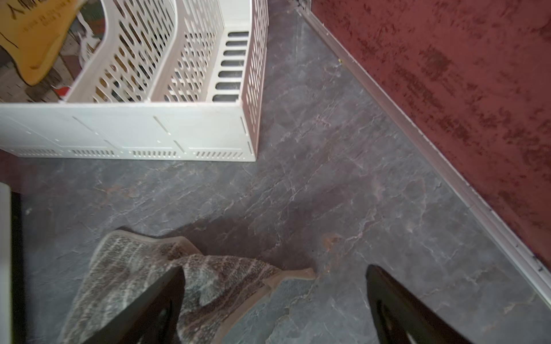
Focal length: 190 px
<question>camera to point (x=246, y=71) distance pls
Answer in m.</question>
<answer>0.182</answer>
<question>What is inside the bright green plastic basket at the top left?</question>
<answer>The plastic basket at the top left is white, not green, and a yellow item is among the things visible in it.</answer>
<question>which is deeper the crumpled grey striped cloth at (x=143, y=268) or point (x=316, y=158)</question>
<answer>point (x=316, y=158)</answer>
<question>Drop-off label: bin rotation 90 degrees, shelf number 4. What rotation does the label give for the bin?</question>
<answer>90 degrees</answer>
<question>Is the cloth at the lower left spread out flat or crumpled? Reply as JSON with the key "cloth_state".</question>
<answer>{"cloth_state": "crumpled"}</answer>
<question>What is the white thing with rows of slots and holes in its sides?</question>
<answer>It is a plastic storage basket with divided sections.</answer>
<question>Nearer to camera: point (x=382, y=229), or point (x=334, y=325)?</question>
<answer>point (x=334, y=325)</answer>
